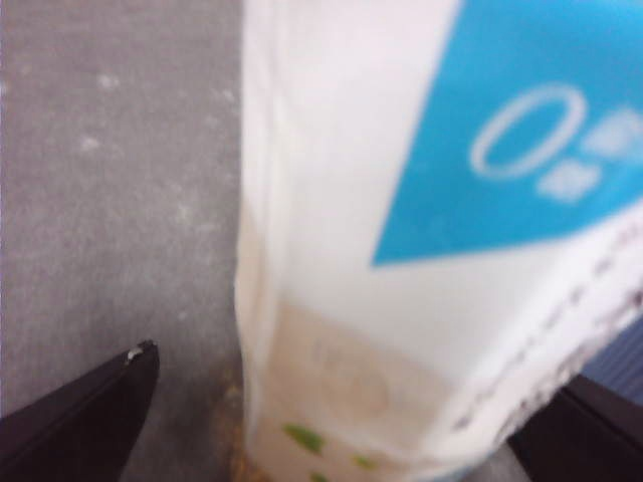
greater camera distance (the point at [158, 462], the bottle near [402, 252]) ... the point at [158, 462]
camera range to the point at [156, 128] ... 0.289 m
the point at [5, 386]-the point at [293, 126] closer to camera ... the point at [293, 126]
